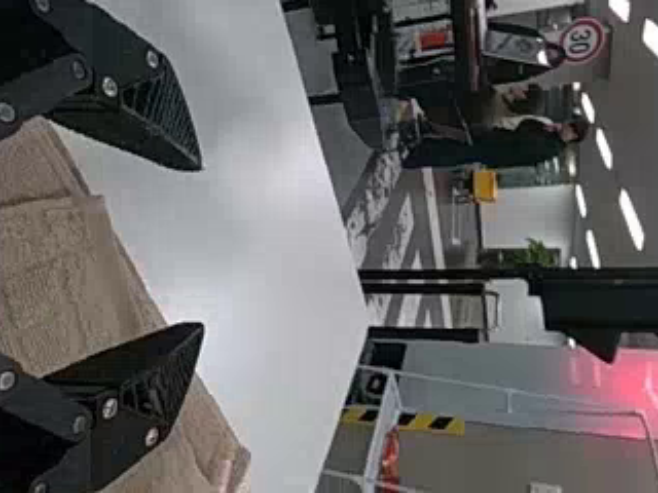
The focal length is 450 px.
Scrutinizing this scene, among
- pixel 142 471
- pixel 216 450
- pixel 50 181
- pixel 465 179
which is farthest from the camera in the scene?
pixel 465 179

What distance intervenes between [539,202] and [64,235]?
6485 mm

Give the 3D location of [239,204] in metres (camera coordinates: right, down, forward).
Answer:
(-0.086, -0.041, 0.444)

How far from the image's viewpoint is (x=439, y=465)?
208.5cm

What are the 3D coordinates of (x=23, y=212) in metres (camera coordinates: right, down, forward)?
(-0.158, -0.018, 0.244)

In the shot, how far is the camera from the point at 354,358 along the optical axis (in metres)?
0.69

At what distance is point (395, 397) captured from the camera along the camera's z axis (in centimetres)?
219.0

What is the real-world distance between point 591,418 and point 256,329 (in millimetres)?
2212

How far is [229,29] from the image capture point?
0.44 metres

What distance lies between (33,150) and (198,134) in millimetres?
154

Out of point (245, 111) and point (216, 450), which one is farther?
point (245, 111)

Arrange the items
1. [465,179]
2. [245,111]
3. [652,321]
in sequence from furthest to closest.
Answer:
[465,179]
[652,321]
[245,111]

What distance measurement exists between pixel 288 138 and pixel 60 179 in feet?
1.01

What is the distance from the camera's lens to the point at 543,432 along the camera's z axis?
2.08 m

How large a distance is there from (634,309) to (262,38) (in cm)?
190.8

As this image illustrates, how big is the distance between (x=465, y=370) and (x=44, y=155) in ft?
8.31

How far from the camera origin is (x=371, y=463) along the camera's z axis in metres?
1.82

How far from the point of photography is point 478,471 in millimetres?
2004

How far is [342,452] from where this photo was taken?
2.27 meters

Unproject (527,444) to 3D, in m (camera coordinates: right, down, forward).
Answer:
(0.943, 0.945, 2.044)

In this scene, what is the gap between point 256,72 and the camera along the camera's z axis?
48.1cm

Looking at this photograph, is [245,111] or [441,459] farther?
[441,459]

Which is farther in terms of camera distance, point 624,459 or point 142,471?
point 624,459
